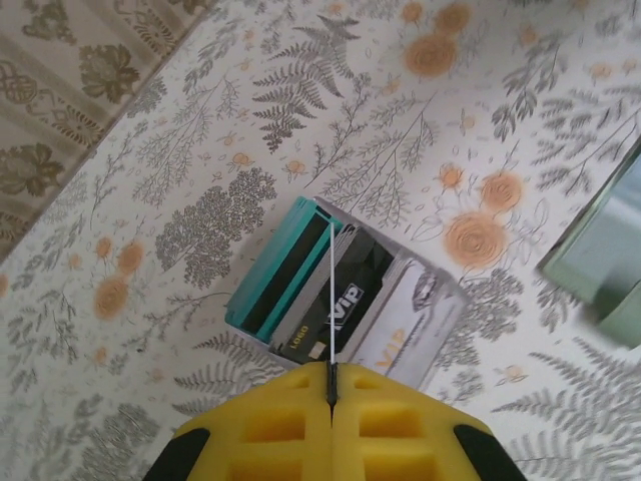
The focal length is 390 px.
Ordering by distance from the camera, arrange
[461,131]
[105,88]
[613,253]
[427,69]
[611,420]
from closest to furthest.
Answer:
[611,420] → [613,253] → [461,131] → [427,69] → [105,88]

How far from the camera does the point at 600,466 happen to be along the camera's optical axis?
22.1cm

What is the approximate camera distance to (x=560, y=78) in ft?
0.977

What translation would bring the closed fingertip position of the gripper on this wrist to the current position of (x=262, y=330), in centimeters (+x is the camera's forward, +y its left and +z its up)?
(15.3, 4.0, -2.2)

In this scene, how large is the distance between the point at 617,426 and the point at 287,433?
0.243 metres

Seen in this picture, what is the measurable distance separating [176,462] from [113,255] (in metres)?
0.378

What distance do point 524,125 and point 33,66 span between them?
1.507ft

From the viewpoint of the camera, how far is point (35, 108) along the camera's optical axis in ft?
1.329

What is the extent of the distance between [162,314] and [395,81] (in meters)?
0.290

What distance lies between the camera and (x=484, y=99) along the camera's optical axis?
31.2 cm

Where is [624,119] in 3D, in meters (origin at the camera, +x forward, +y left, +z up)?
(0.274, -0.213, 0.086)

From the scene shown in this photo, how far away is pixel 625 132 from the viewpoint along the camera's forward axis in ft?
0.890

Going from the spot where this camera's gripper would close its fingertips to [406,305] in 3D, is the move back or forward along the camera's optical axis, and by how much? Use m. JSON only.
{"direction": "forward", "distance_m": 0.145}

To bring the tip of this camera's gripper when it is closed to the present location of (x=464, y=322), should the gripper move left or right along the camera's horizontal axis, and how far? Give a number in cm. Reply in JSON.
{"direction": "right", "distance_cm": 9.4}

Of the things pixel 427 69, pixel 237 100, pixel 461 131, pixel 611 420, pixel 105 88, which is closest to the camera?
pixel 611 420

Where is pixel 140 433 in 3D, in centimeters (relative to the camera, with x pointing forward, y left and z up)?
(31.5, 14.9, -15.7)

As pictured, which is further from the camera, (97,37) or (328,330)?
(97,37)

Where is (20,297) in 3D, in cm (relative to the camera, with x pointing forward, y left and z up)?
(40.6, 31.9, -5.9)

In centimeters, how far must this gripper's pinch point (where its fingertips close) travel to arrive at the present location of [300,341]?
14.6

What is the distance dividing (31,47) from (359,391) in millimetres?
472

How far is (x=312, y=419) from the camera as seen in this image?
0.067 m

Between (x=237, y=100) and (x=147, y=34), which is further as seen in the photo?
(x=147, y=34)

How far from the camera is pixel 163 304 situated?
1.137 ft

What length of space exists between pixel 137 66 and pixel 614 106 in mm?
479

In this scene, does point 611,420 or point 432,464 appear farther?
point 611,420

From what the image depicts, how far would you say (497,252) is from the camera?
0.897 feet

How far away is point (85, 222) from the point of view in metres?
0.409
